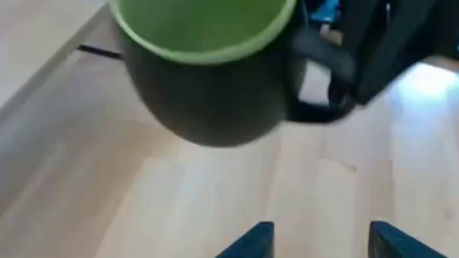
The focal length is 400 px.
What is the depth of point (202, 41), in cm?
22.4
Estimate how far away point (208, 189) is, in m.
0.416
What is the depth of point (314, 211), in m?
0.422
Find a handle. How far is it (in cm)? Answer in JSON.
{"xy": [311, 46], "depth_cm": 18.7}
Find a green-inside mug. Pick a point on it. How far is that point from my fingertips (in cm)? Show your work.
Where the fingertips would meet: pixel (320, 236), depth: about 11.0 cm
Green-inside mug: pixel (219, 91), depth: about 18.1 cm
Forward = object depth - fingertip depth = 18.1 - 11.0 = 7.1 cm
Right of the fingertips: about -3.9 cm
Down from the fingertips: about -5.4 cm
Total distance = sqrt(forward^2 + right^2 + down^2) = sqrt(7.1^2 + (-3.9)^2 + (-5.4)^2) = 9.7 cm
